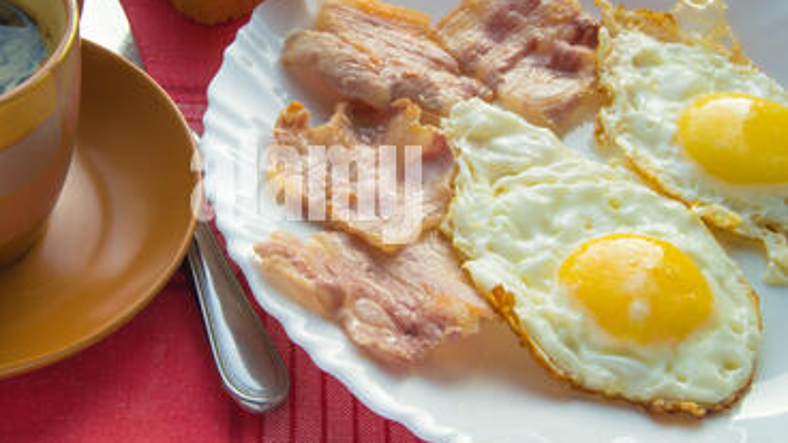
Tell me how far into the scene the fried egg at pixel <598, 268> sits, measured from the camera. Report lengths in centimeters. 39.2 centimeters
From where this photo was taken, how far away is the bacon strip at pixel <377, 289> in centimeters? 38.5 centimeters
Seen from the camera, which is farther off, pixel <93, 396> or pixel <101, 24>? Pixel <101, 24>
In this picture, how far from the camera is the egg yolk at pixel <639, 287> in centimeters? 38.5 centimeters
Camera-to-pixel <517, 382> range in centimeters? 37.6 centimeters
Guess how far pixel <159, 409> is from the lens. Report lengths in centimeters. 37.5 centimeters
